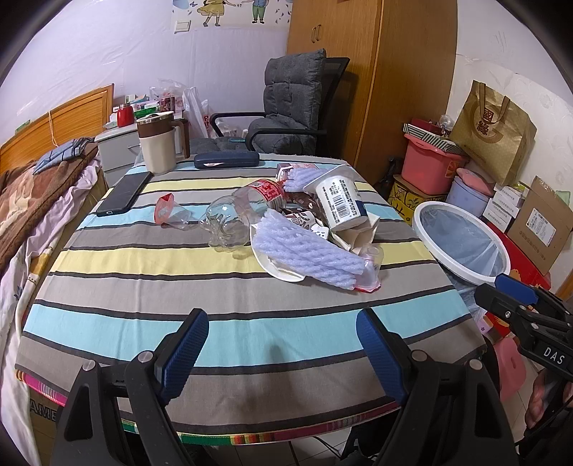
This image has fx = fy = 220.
the spot at pixel (272, 364) distance from lens (millimetres) ... 160
the spot at pixel (292, 77) range from camera (millimetres) ... 562
the spot at pixel (374, 99) distance from lens (millimetres) ... 599
distance camera to the spot at pixel (420, 147) (millimetres) ... 668
d(the spot at pixel (311, 363), the spot at pixel (272, 364)) (millimetres) ... 32
the spot at pixel (147, 189) depth estimate (millimetres) ... 358
